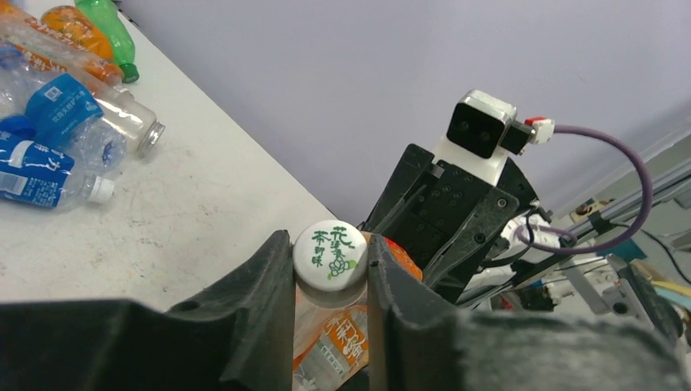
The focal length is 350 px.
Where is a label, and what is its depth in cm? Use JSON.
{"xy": [61, 106], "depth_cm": 42.8}
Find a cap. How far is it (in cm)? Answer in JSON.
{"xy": [329, 248], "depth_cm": 12.3}
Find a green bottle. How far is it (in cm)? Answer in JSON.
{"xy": [123, 48], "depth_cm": 59.3}
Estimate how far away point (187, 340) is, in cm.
4.3
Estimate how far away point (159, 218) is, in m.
0.492
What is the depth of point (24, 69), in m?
0.428
